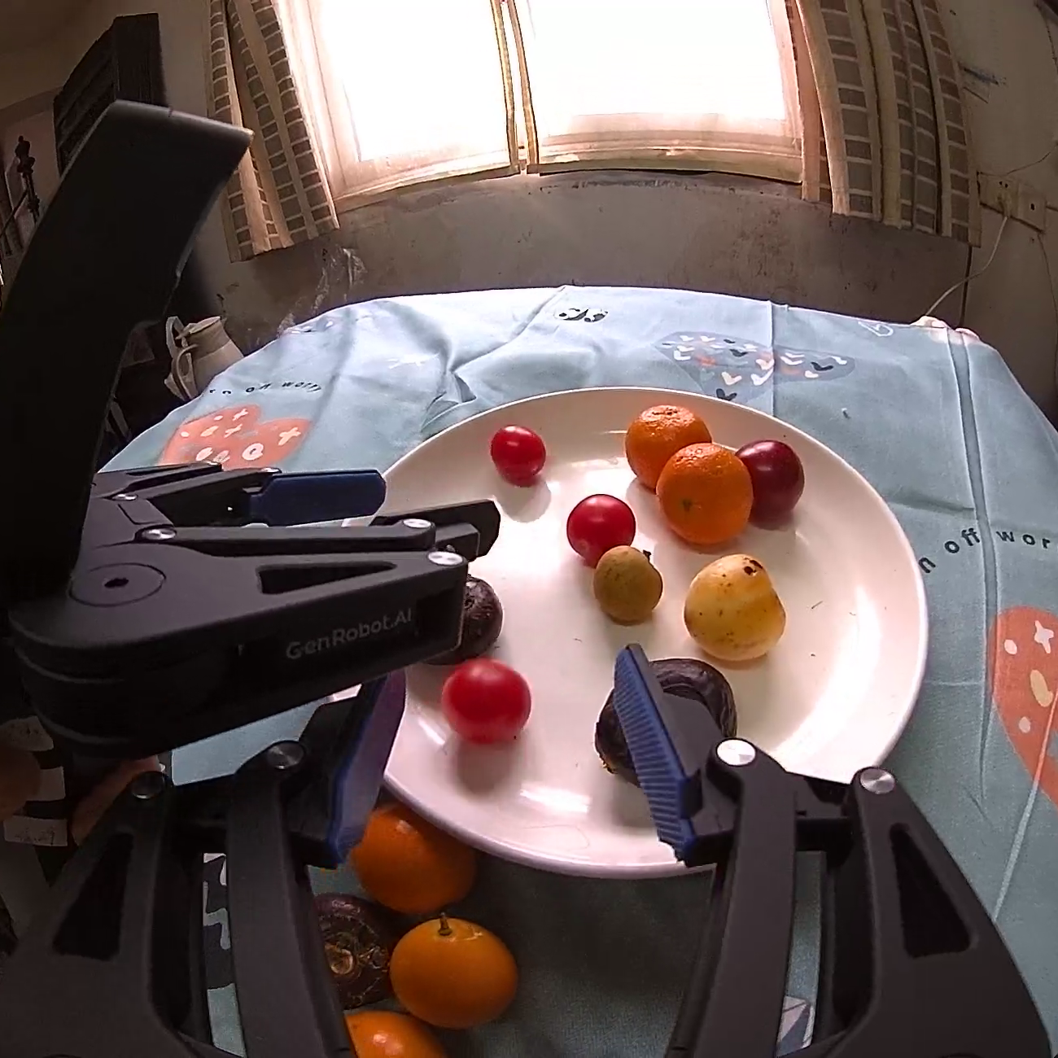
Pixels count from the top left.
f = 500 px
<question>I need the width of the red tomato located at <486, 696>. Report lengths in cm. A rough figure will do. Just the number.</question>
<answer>3</answer>
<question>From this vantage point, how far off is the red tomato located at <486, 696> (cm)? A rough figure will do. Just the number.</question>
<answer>15</answer>
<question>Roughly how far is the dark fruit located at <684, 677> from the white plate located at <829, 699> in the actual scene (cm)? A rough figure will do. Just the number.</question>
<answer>6</answer>
